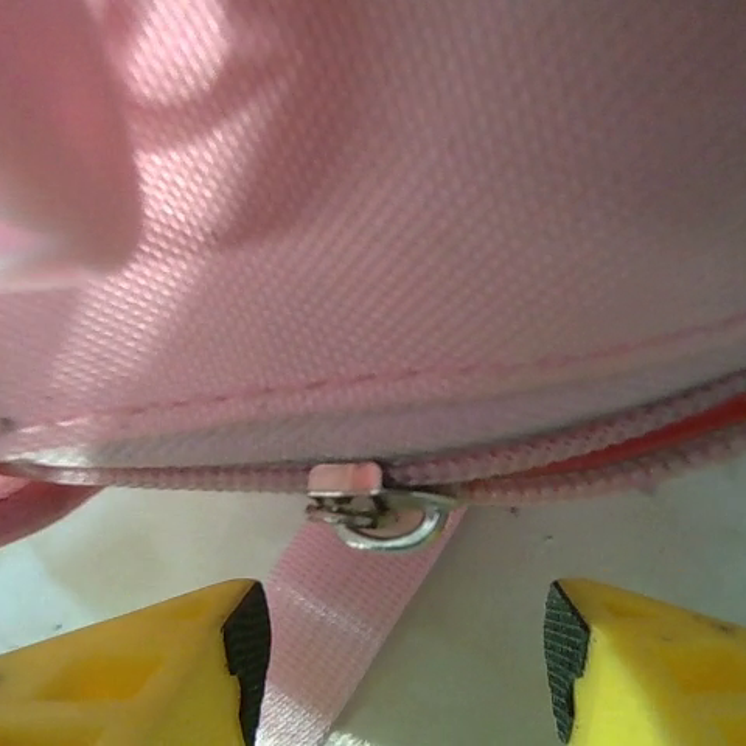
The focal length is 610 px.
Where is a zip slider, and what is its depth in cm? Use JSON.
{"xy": [345, 487], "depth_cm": 8.7}
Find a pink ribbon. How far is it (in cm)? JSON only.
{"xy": [319, 623], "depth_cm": 11.5}
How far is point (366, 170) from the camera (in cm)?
7.0
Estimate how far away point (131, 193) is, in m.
0.074
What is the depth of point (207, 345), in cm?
8.2
